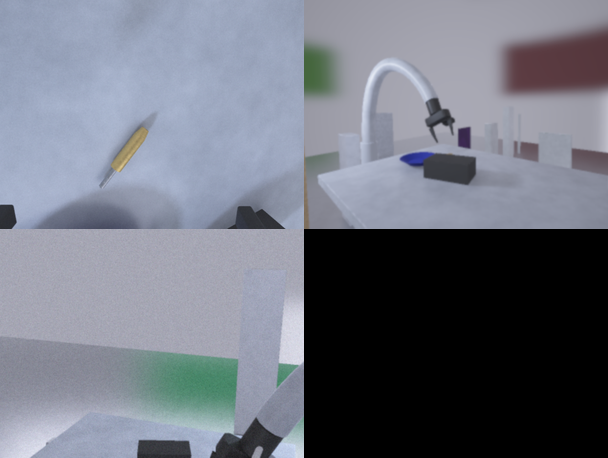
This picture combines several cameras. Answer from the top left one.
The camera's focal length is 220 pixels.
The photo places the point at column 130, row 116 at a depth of 16 cm.
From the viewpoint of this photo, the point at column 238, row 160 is 24 cm away.
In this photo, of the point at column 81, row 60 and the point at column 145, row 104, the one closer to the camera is the point at column 81, row 60.
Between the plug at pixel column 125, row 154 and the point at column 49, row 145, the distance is 5 cm.
